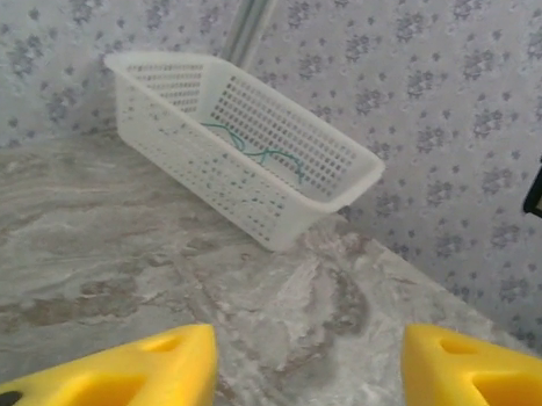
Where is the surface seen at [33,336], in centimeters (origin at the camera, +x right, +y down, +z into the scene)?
(-17.5, 9.8, 35.2)

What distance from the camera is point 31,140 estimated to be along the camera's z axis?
56.9 cm

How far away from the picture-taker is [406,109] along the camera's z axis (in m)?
0.693

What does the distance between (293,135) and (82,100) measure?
30.7 cm

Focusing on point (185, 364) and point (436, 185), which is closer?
point (185, 364)

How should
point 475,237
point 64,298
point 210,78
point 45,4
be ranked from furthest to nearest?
point 210,78 → point 475,237 → point 45,4 → point 64,298

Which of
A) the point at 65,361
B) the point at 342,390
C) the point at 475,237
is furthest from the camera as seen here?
the point at 475,237

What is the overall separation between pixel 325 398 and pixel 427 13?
1.769 ft

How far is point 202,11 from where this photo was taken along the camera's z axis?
0.676m

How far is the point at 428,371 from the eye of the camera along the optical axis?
7.1 cm

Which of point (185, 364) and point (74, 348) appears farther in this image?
point (74, 348)

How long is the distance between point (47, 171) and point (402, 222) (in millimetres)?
522

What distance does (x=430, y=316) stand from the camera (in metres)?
0.589

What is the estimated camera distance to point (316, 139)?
0.711m

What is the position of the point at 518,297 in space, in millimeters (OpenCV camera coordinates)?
(382, 146, 684)

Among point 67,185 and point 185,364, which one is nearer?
point 185,364

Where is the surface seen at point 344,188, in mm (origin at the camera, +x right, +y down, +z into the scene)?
(111, -22, 684)

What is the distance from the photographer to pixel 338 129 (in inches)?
29.75

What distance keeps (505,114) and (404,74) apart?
0.159m

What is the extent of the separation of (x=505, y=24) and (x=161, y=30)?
479 mm

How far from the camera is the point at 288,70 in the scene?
0.772 m

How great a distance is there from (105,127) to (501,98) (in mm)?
571

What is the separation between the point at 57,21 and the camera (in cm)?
49.5
